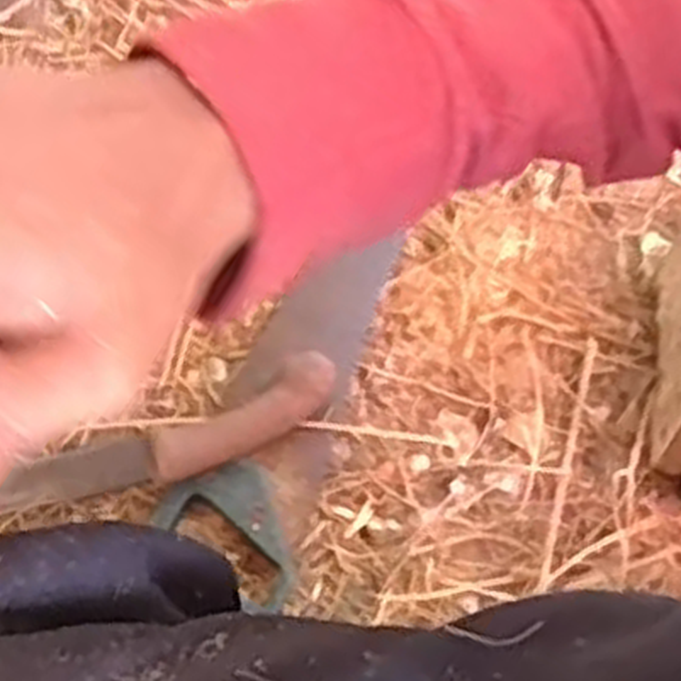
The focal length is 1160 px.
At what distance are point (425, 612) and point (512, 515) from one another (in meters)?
0.094

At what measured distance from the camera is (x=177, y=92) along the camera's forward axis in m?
0.276

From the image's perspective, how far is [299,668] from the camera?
30.4 cm

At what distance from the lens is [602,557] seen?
814 millimetres

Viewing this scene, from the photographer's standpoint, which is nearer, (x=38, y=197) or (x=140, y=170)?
(x=38, y=197)

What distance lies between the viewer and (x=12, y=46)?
0.889m

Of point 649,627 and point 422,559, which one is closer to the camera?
point 649,627

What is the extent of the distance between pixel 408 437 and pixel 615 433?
0.146 meters

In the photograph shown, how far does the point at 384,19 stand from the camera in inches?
11.80

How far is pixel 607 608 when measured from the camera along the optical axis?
418 millimetres

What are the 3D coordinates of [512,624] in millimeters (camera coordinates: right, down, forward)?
(56, 93, 382)

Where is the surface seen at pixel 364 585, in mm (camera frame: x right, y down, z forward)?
(16, 166, 783)

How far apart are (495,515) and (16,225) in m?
0.623

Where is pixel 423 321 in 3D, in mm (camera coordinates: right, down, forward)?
(56, -10, 850)

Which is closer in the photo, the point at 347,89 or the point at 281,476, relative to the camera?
the point at 347,89

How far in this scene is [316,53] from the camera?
0.296 m

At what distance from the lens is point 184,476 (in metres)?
0.752

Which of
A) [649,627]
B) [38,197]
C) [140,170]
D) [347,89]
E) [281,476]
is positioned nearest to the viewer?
[38,197]

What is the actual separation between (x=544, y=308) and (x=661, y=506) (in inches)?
6.34

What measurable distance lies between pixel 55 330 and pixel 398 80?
0.110 metres

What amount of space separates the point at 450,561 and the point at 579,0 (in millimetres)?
532

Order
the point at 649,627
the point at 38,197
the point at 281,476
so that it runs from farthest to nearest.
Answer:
the point at 281,476 > the point at 649,627 > the point at 38,197

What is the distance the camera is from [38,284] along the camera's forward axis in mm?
235
